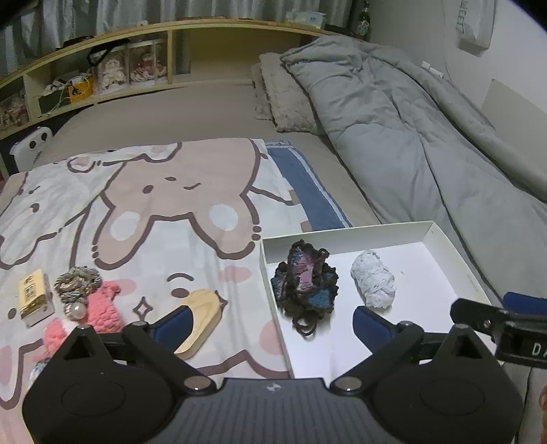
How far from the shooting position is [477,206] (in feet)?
1.106

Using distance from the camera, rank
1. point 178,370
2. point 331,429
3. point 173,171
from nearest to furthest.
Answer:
1. point 331,429
2. point 178,370
3. point 173,171

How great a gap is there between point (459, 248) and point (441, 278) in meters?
0.062

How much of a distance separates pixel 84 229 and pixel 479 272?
2.168ft

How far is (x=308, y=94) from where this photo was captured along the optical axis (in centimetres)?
65.5

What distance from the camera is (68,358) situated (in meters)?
0.062

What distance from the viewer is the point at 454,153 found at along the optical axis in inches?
16.34

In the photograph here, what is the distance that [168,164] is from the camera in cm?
48.3

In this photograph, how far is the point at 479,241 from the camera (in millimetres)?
316

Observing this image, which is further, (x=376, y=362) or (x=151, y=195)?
(x=151, y=195)

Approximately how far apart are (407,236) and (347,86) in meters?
0.471

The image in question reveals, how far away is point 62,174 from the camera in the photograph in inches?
16.66

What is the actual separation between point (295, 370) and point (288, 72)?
0.838 metres

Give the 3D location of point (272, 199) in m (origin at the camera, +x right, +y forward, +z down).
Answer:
(-0.001, 0.432, -0.085)

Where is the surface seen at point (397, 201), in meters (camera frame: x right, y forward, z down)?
(0.244, 0.450, -0.092)

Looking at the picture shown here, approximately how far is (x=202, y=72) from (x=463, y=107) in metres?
1.129

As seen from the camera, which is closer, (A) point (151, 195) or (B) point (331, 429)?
(B) point (331, 429)

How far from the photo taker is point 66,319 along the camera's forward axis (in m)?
0.203

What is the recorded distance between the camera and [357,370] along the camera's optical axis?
0.216ft

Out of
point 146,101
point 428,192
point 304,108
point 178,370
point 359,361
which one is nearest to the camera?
point 178,370

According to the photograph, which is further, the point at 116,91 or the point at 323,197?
the point at 116,91

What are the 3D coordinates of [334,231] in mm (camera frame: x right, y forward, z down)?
(85, 343, -24)

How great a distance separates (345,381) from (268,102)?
2.858 feet
